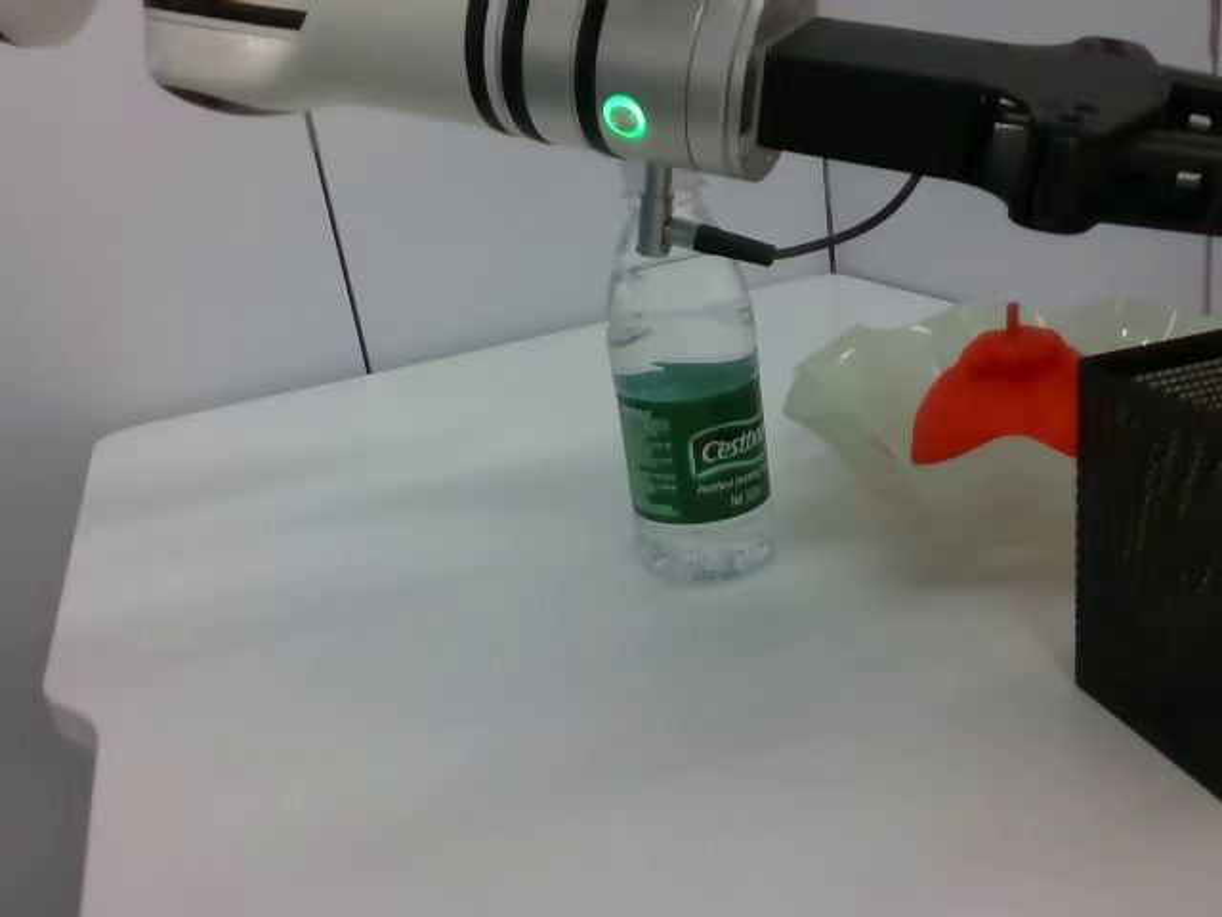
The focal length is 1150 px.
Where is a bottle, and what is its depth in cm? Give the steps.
Location: (680, 316)
Endpoints: (614, 378), (756, 364)
Size in the image = sqrt((756 - 614)^2 + (378 - 364)^2) = 143 px
Real size: about 5.7 cm
Depth = focal length * real size / size in the image = 1150 * 5.7 / 143 = 45.8 cm
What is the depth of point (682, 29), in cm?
33.2
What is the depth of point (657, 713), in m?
0.394
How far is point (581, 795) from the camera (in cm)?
35.8
